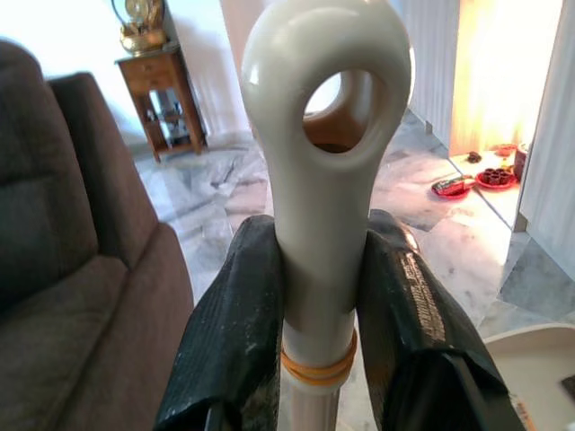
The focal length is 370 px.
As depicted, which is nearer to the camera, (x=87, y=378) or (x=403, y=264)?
(x=403, y=264)

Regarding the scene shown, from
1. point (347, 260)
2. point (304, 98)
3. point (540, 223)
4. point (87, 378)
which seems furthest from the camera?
point (540, 223)

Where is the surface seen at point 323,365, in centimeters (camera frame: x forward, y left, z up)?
(10.4, -1.0, -4.3)

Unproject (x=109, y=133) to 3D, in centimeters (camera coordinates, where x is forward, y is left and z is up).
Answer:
(82.0, 40.4, 18.4)

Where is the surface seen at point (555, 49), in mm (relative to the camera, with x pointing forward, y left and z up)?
(988, -719, 448)

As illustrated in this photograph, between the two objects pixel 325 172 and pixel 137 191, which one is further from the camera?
pixel 137 191

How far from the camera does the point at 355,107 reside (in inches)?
2.66

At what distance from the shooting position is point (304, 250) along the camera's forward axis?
0.079 m

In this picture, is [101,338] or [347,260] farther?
[101,338]

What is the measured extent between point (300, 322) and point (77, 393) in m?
0.617

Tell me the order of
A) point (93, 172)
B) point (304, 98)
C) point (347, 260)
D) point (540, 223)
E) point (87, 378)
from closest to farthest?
point (304, 98)
point (347, 260)
point (87, 378)
point (93, 172)
point (540, 223)

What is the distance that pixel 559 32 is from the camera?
3.160ft

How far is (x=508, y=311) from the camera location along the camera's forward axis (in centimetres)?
104.2

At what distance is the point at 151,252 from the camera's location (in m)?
0.849

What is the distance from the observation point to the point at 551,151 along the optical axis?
105.8 centimetres

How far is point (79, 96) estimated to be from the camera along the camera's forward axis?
791 millimetres

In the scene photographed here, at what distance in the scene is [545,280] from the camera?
111.4 centimetres

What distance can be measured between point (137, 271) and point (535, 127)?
1205 mm

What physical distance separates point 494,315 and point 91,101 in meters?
1.176

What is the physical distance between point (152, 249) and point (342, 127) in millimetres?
857

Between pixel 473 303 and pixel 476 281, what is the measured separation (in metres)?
0.101

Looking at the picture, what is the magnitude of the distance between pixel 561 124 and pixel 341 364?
46.93 inches

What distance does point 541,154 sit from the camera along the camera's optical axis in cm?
110.8
